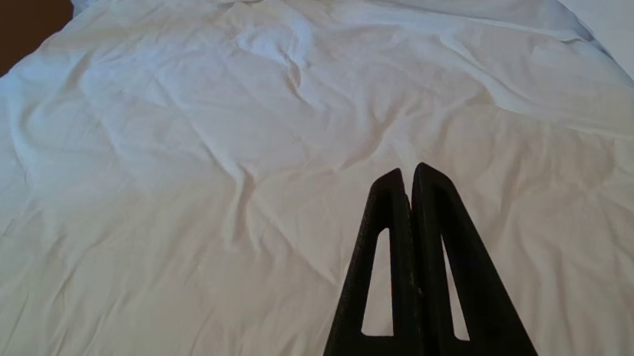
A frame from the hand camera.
Using depth, how far is point (365, 74) from point (345, 181)?
a: 25.6 cm
b: 9.8 cm
c: 15.9 cm
Answer: a: 25.6 cm
I'm checking: point (236, 65) further than 40 cm from the camera?
a: No
b: Yes
Answer: b: Yes
what is distance of point (345, 181) to the camera
a: 260.8 cm
b: 61.2 cm
c: 126.4 cm
Answer: b: 61.2 cm
